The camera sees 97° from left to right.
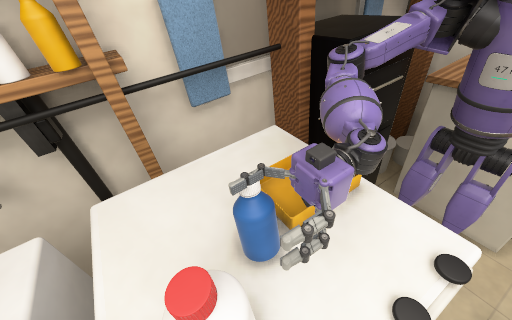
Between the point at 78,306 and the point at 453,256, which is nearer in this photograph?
the point at 453,256

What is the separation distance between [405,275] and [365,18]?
136.4 centimetres

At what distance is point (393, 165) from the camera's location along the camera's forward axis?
6.898 feet

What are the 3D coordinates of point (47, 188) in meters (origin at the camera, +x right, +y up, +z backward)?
(-0.982, -0.134, -1.064)

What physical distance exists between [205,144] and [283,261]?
3.944 feet

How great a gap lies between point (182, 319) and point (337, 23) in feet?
4.84

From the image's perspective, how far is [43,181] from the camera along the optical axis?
1042 mm

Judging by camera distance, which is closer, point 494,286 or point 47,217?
point 47,217

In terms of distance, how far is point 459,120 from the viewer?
0.79m

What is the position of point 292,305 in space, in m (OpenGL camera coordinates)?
(0.066, -0.263, -0.408)

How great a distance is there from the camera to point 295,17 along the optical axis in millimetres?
1035

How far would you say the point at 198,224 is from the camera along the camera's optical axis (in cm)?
57.4

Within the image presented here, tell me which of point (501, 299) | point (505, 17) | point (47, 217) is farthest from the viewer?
point (501, 299)

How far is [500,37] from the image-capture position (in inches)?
23.29

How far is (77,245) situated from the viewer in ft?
4.19

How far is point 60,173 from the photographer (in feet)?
3.49

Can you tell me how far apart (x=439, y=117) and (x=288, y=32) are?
3.367ft

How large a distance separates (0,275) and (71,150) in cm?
56.4

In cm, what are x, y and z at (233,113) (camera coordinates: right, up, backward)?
(-14.2, 29.4, -142.7)

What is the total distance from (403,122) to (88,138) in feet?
8.26

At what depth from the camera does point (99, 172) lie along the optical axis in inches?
45.54

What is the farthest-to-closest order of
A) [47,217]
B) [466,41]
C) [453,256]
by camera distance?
1. [47,217]
2. [466,41]
3. [453,256]

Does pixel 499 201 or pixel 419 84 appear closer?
pixel 499 201
